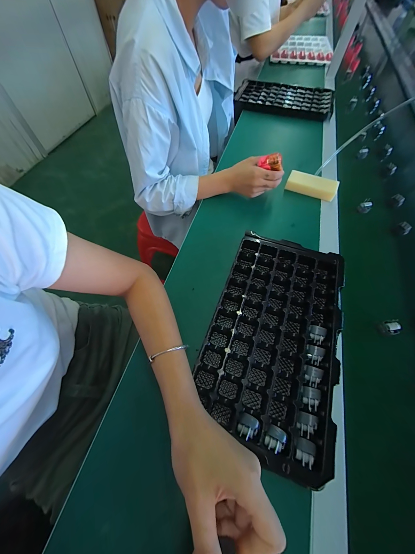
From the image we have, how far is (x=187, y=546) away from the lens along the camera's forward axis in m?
0.195

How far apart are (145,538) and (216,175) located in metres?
0.608

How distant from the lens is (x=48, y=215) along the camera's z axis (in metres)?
0.207

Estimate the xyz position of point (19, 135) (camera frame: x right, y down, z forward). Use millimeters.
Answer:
(-1507, -1134, 1613)

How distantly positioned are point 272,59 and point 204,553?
1562 millimetres

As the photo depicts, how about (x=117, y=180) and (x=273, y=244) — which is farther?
(x=117, y=180)

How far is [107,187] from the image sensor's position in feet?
5.056

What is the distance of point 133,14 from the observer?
1.081ft

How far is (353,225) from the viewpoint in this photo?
1.900 ft

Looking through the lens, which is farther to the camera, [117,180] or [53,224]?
[117,180]

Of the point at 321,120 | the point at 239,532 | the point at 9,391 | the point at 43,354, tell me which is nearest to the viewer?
the point at 239,532

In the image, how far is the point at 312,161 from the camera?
0.742 metres

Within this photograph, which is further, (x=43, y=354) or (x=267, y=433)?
(x=267, y=433)

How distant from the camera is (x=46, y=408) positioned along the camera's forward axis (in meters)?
0.292

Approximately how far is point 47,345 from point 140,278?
145mm

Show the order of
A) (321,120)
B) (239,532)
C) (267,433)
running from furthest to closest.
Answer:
1. (321,120)
2. (267,433)
3. (239,532)

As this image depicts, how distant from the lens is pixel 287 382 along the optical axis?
319mm

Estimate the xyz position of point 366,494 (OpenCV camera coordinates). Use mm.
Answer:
(325, 446, 412)

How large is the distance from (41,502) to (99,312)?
34.8 centimetres

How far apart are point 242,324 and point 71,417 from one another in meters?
0.366

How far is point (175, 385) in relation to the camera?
0.241 metres

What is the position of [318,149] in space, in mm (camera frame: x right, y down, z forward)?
(399, -460, 726)

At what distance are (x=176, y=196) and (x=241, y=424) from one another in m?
0.474
